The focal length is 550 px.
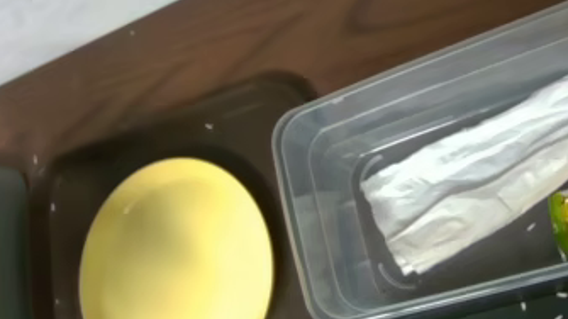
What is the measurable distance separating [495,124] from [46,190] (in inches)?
16.65

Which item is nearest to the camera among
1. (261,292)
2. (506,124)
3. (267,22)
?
(506,124)

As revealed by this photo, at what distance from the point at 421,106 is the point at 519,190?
0.292 ft

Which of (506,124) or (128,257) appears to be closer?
(506,124)

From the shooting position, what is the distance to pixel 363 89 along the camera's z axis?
34.9 centimetres

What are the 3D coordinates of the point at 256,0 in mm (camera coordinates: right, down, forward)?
(-22, -137, 494)

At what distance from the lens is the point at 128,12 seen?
0.545m

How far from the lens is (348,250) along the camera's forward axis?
1.198 feet

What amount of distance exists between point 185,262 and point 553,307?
0.941 ft

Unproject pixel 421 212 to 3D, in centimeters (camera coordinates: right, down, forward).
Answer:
(9.5, 3.7, 36.8)

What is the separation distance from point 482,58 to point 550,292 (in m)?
0.157

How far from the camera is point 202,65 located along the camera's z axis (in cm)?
50.6

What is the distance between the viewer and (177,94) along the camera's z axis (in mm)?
512

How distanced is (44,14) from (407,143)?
0.349 metres

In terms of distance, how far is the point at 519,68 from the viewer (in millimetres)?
344

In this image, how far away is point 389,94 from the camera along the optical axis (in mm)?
364

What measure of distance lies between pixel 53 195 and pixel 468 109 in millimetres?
396

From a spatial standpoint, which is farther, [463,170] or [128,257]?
[128,257]

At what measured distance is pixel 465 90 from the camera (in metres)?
0.364

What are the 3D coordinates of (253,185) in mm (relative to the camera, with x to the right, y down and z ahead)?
(-23, 22, 454)

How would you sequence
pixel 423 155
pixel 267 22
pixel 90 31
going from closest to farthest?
pixel 423 155 → pixel 267 22 → pixel 90 31

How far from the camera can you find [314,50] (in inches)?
17.98

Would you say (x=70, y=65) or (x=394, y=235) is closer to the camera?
(x=394, y=235)
